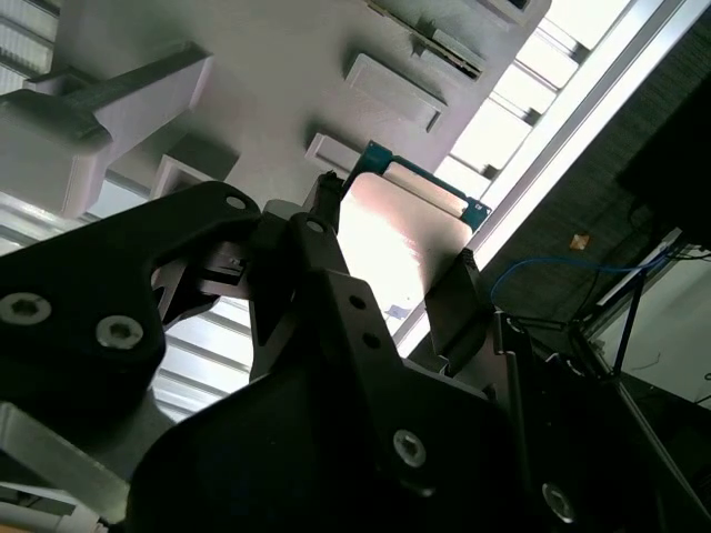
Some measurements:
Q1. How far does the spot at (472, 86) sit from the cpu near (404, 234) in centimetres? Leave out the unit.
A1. 11.7

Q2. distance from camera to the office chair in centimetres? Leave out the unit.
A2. no office chair in view

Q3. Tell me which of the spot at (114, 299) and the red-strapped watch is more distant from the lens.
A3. not in the image

